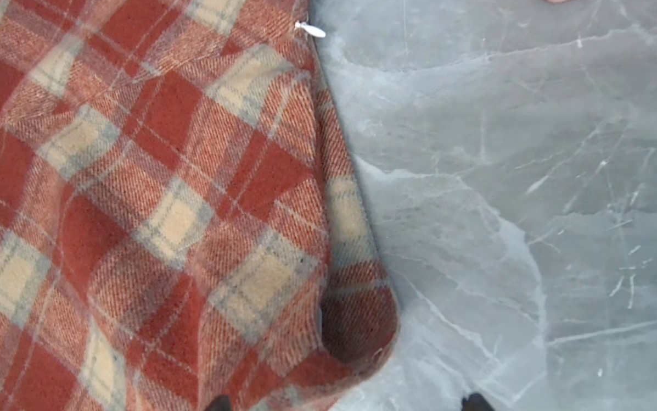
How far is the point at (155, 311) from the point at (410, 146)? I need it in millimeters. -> 158 millimeters.
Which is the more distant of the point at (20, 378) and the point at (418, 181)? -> The point at (20, 378).
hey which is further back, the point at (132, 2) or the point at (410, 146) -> The point at (132, 2).
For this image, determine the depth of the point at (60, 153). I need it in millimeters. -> 256 millimeters.
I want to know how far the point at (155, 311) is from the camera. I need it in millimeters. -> 203 millimeters.
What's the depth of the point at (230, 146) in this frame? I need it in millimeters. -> 215 millimeters.
